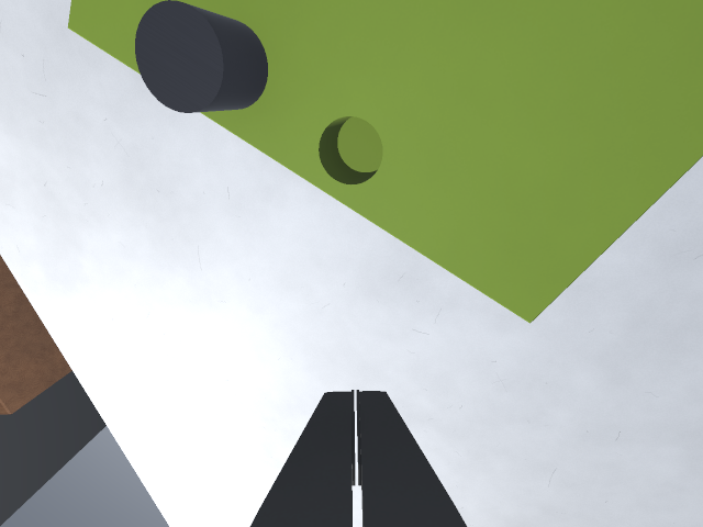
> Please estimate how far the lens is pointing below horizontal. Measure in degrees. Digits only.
62
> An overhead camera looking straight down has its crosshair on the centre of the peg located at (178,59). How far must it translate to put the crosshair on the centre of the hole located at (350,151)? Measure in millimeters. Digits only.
53
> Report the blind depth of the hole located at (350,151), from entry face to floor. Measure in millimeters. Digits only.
25
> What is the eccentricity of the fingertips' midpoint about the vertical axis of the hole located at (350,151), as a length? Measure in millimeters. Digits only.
69
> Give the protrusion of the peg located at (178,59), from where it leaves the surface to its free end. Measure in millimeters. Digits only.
29
